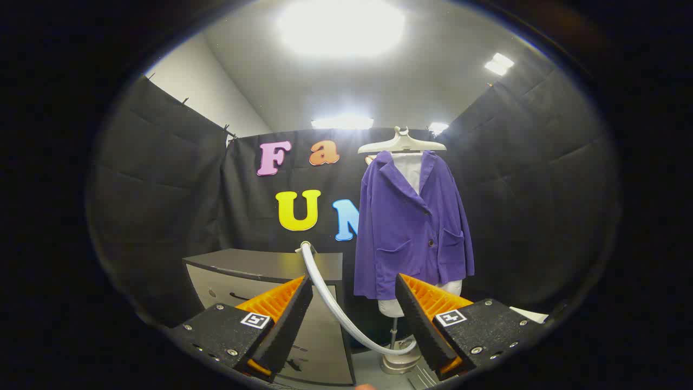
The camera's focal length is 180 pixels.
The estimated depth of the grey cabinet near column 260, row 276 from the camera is 344 millimeters.
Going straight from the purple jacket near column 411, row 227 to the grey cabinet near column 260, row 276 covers 463 millimeters.
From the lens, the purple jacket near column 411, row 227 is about 537 millimeters away.
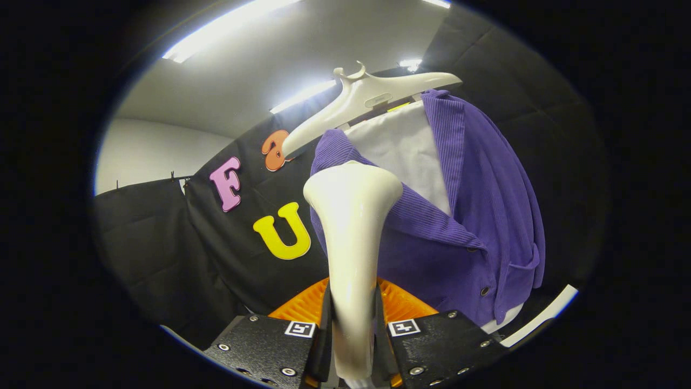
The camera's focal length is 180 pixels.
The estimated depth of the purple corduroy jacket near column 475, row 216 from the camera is 197 millimeters.
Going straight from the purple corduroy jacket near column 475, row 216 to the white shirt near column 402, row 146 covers 151 millimeters.
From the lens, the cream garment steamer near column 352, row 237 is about 117 millimeters away.
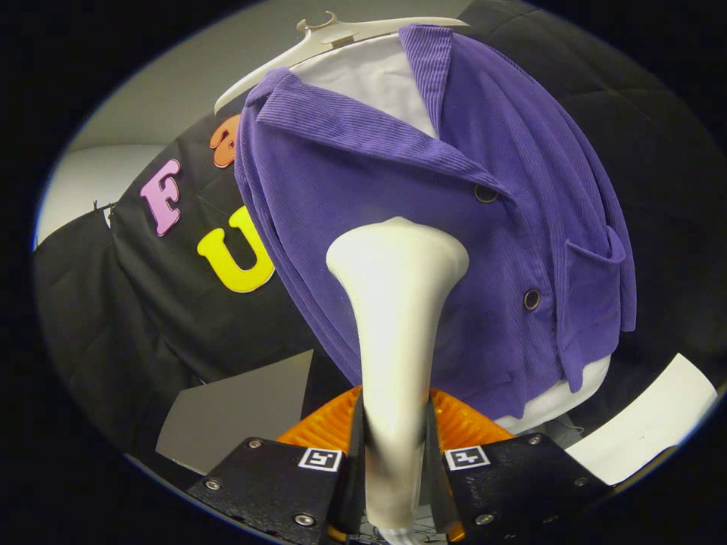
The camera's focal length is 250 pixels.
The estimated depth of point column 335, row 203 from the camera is 211 millimeters.
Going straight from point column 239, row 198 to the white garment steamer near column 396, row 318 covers 818 millimeters.
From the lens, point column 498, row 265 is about 195 millimeters away.
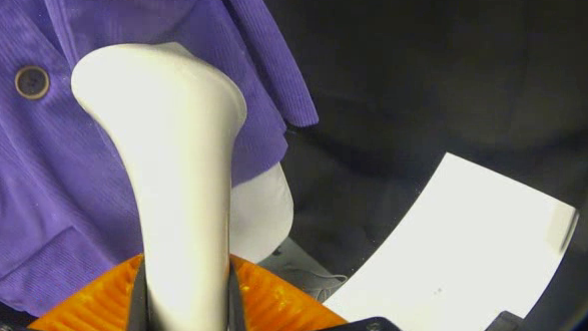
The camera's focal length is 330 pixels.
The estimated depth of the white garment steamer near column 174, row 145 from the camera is 116 millimeters.
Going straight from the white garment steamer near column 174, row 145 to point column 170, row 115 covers 14 millimeters.
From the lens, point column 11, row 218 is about 162 millimeters away.
